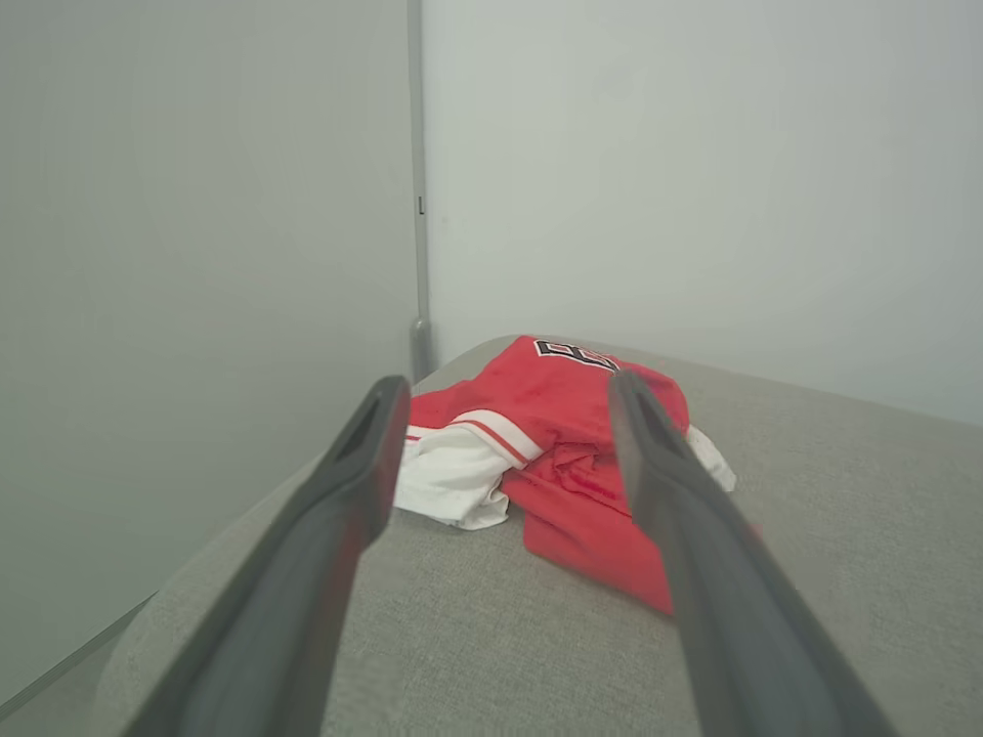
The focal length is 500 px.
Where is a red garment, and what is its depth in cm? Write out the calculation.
Location: (530, 405)
Edges: (525, 543), (609, 356)
Size in pixels = √((609 - 525)² + (543 - 356)²) = 205 px
Actual size ≈ 14.2 cm
Distance = focal length · actual size / size in pixels = 500 · 14.2 / 205 = 34.6 cm
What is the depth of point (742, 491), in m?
0.34
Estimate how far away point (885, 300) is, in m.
0.63
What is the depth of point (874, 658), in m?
0.23
